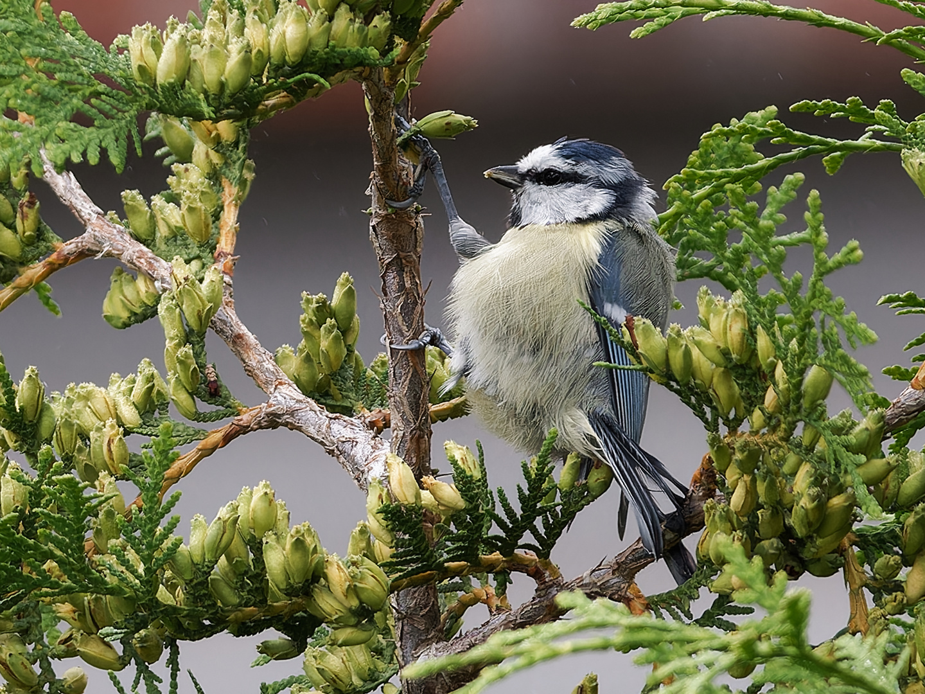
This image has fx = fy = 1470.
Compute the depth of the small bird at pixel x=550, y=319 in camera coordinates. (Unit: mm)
345 millimetres

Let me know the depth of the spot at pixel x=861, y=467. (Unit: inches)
9.1 inches

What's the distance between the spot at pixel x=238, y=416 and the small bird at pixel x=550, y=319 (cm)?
8.8 centimetres

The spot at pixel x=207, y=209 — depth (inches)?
12.0 inches

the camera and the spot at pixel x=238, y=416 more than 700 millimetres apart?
no

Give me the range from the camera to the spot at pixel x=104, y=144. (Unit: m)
0.253 metres

